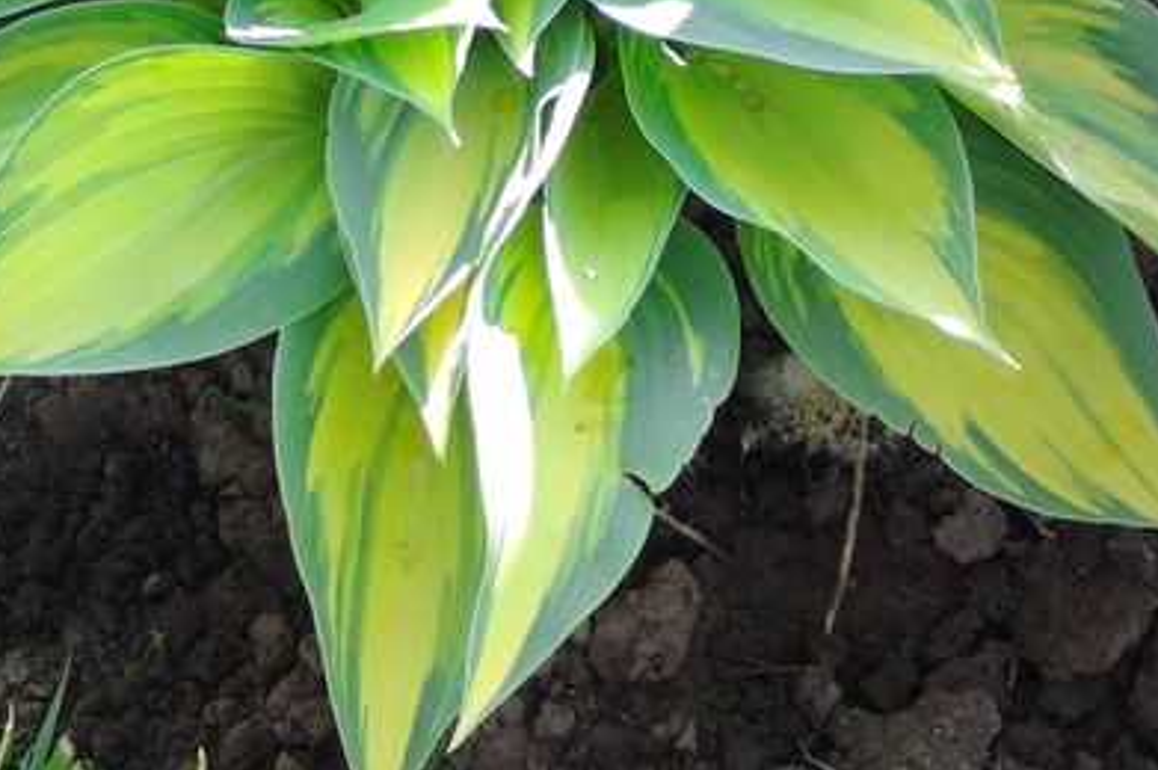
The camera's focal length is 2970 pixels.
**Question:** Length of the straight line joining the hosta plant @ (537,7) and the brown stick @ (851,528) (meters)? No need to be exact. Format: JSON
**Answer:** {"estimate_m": 0.23}

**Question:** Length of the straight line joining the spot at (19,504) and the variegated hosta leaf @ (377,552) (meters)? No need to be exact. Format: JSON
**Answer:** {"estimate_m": 0.20}

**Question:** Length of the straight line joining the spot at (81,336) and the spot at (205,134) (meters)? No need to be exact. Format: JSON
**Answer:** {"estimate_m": 0.08}

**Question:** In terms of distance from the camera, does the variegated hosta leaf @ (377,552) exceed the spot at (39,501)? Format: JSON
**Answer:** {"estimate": false}

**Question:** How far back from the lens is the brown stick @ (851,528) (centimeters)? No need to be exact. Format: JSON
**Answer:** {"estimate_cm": 98}

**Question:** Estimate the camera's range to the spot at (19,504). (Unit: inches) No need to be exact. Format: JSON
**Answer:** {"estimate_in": 41}

